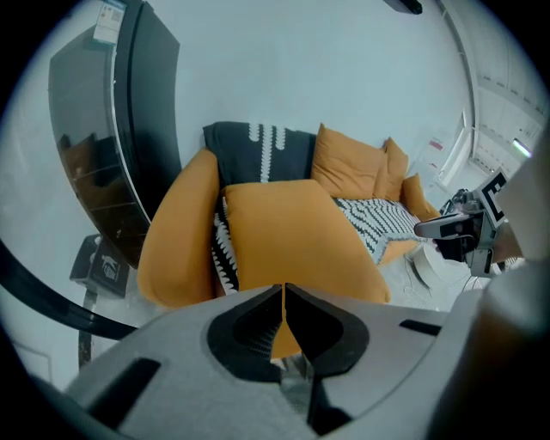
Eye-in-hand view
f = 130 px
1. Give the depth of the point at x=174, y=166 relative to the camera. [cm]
52.4 centimeters
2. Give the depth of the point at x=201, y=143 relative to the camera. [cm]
52.3 centimeters
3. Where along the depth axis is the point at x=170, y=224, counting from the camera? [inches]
7.5 inches
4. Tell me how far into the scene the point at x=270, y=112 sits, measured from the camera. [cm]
52.0 centimeters
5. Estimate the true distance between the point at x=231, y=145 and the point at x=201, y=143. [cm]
16.9 centimeters
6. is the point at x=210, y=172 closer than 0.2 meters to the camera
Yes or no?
no
